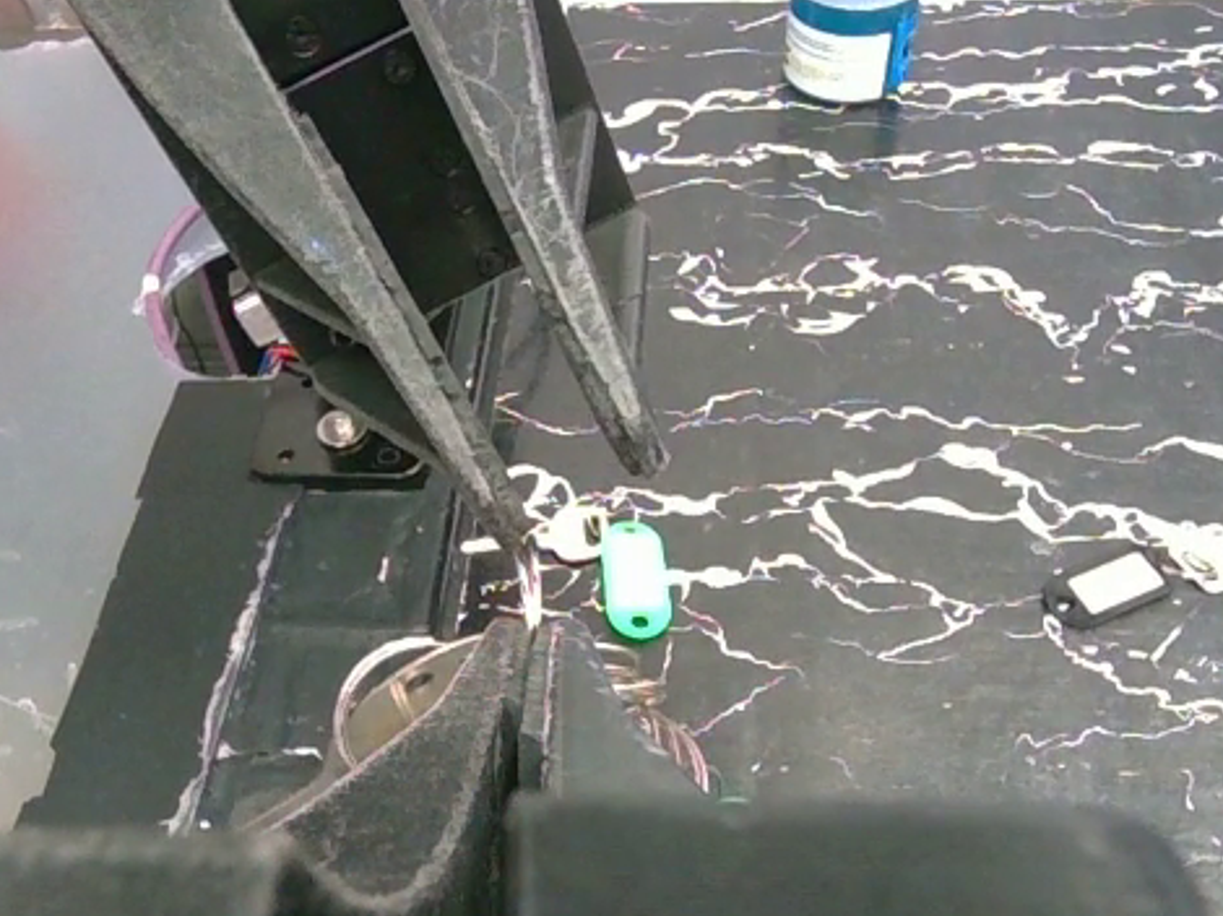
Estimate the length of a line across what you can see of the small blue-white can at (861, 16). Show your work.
True size ≈ 6.3 cm
Edge pixels: (789, 7), (916, 23)
Apparent size = √((916 − 789)² + (23 − 7)²) = 128 px
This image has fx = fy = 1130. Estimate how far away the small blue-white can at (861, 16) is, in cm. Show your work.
Depth = focal length × true size ÷ apparent size = 1130 × 6.3 ÷ 128 = 55.6 cm
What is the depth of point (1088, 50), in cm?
60.1
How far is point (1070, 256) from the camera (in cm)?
49.7
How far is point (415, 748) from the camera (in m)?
0.097
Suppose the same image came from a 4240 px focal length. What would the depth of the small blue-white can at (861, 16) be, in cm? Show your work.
Depth = focal length × true size ÷ apparent size = 4240 × 6.3 ÷ 128 = 208.7 cm
